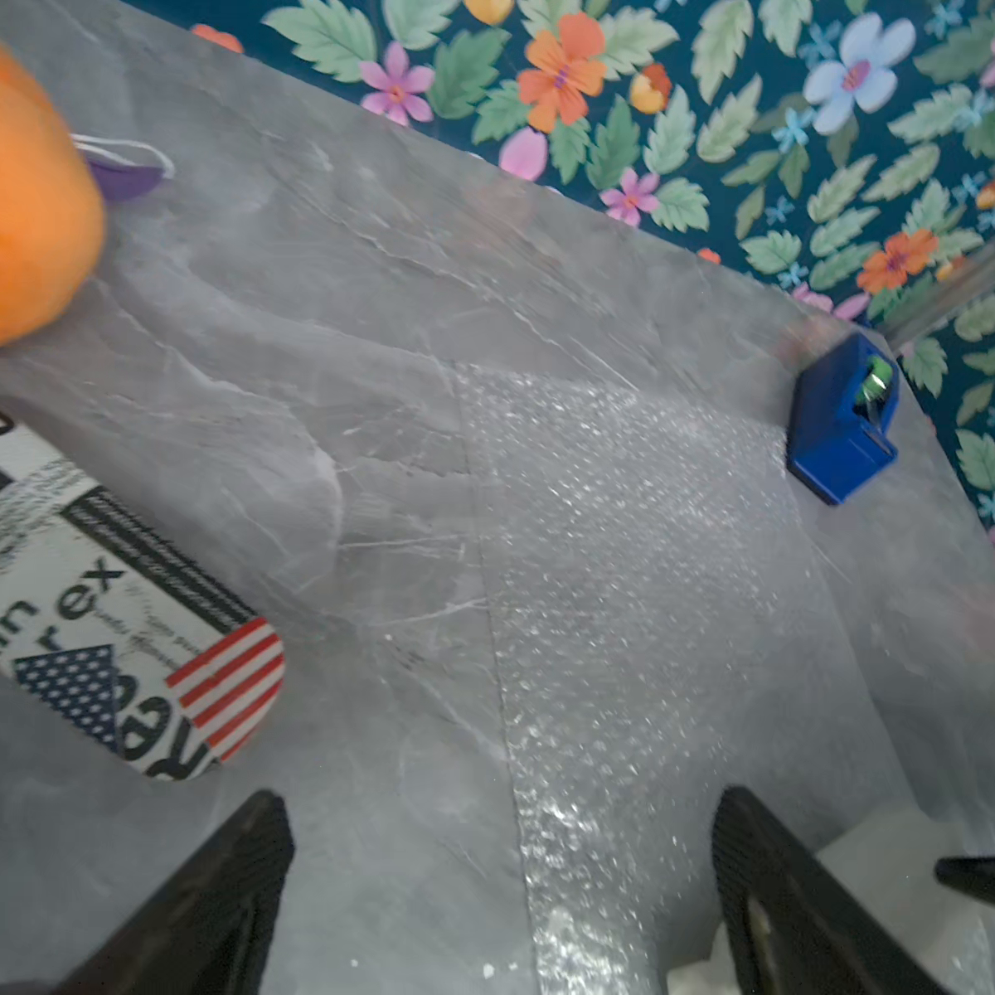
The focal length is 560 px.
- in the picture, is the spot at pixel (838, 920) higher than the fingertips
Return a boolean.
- False.
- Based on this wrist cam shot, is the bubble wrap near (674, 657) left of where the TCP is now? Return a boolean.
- false
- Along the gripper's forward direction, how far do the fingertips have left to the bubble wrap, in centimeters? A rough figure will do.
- That'd be 19 cm.
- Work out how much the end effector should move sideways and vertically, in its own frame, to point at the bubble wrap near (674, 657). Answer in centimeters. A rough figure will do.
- Move 9 cm right and 14 cm down.
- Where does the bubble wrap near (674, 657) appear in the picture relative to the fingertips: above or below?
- The bubble wrap near (674, 657) appears above the fingertips in the picture.
